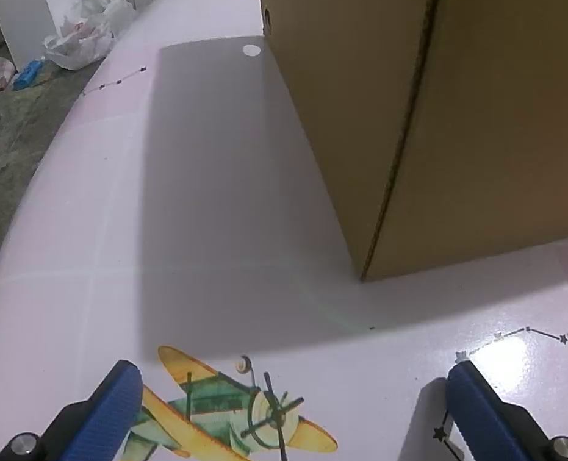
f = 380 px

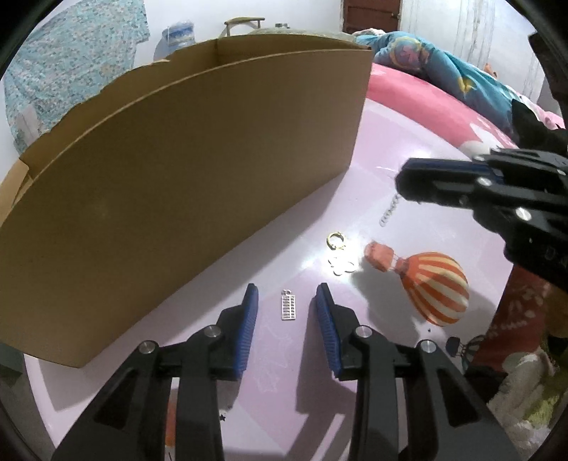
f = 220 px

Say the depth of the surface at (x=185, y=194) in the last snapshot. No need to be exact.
0.08 m
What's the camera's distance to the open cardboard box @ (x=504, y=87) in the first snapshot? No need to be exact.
0.07 m
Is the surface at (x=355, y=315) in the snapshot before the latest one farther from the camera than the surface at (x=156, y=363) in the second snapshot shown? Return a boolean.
true
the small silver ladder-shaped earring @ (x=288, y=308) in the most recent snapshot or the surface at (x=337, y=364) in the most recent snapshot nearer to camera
the surface at (x=337, y=364) in the most recent snapshot
